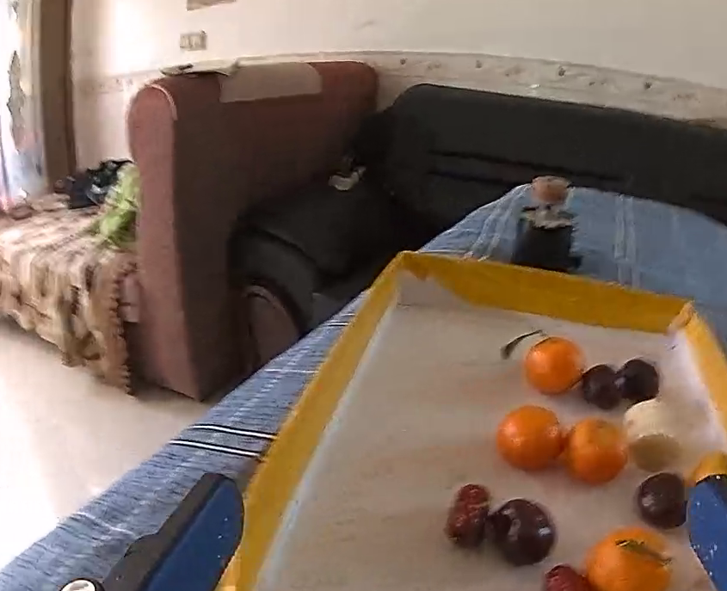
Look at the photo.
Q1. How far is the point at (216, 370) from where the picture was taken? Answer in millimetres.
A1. 1540 mm from the camera.

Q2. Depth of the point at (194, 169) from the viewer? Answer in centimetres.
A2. Roughly 125.8 cm from the viewpoint.

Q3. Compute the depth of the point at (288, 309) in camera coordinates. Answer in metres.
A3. I'd estimate 1.435 m.

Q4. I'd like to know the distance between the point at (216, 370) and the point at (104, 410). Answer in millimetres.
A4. It's about 409 mm.

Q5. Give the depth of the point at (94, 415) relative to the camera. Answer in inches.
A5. About 58.6 in.

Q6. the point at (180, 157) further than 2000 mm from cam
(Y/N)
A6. N

